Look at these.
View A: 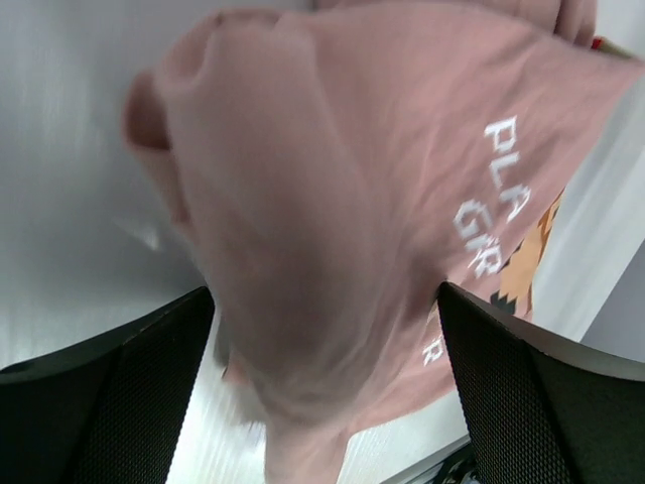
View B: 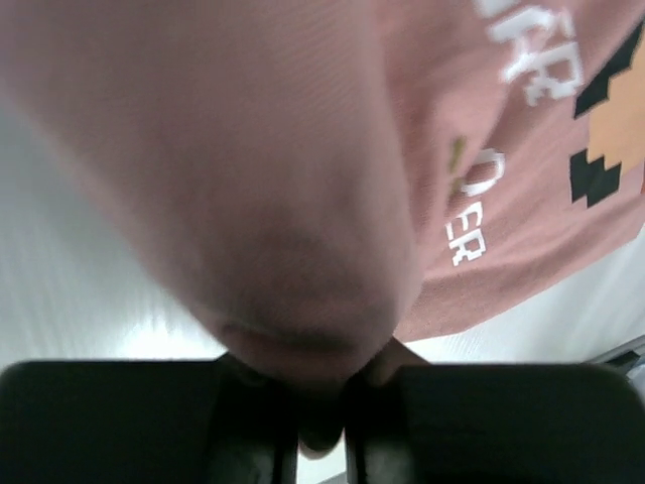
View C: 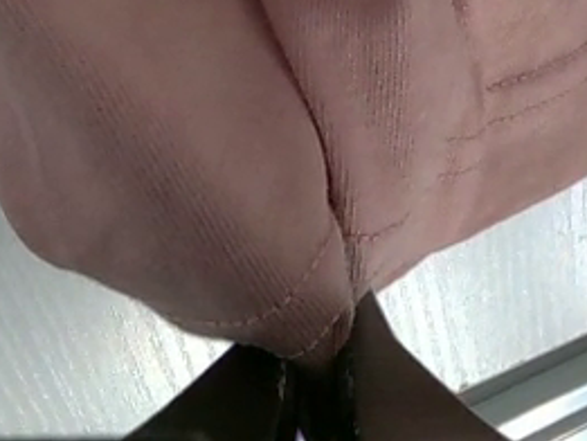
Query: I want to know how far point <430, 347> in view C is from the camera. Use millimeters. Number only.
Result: 218
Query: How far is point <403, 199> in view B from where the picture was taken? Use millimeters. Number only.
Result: 157
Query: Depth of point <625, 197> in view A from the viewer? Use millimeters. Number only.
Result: 384
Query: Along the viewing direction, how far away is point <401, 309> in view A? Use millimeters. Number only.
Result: 155
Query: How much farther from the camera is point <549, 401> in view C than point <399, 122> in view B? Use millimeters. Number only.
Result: 107
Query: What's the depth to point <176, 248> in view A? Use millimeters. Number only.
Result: 125
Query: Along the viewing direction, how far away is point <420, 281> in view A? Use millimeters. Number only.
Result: 154
